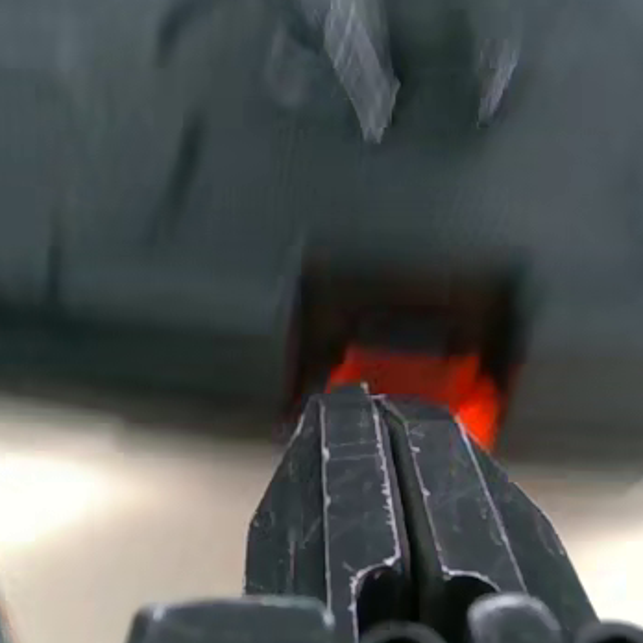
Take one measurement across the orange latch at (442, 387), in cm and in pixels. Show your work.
Actual size ≈ 3.0 cm
Edges: (344, 351), (501, 409)
Size in pixels = √((501 − 344)² + (409 − 351)²) = 167 px
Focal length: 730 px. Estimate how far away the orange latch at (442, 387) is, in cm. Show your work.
Depth = focal length × actual size / size in pixels = 730 × 3.0 / 167 = 13.1 cm
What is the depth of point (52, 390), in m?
0.14
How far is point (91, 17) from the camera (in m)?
0.15
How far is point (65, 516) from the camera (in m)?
0.16
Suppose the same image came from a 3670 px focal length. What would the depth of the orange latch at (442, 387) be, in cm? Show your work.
Depth = focal length × actual size / size in pixels = 3670 × 3.0 / 167 = 65.9 cm
